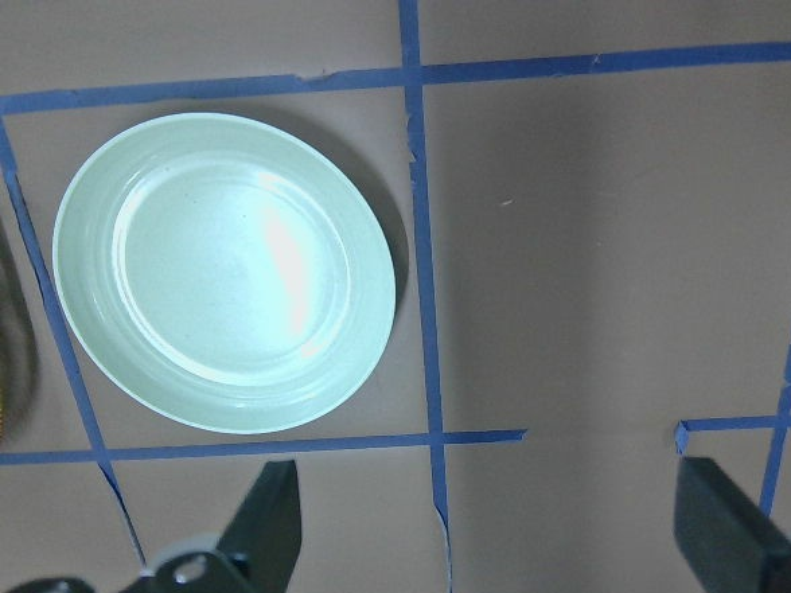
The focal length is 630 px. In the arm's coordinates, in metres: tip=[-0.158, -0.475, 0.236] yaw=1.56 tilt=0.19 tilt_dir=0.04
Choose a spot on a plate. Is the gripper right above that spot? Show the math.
Plate: pixel (222, 268)
Going straight down, the gripper lands at: (463, 234)
Offset right in the picture ≈ -0.147 m
Offset up in the picture ≈ -0.017 m
Picture right, in the arm's axes = (cos(yaw), sin(yaw)) = (cos(1.56), sin(1.56)) = (0.011, 1.000)
Picture up, in the arm's axes = (-sin(yaw), cos(yaw)) = (-1.000, 0.011)
Move = offset right × picture right + offset up × picture up = -0.147 × (0.011, 1.000) + (-0.017) × (-1.000, 0.011) = (0.015, -0.147) m
Target = tip + move = (-0.158, -0.475) + (0.015, -0.147) = (-0.143, -0.622) m
Distance to move = √(0.015² + (-0.147)²) = 0.148 m
Lined up (within 0.02 m)? 0.148 ≥ 0.02, so no
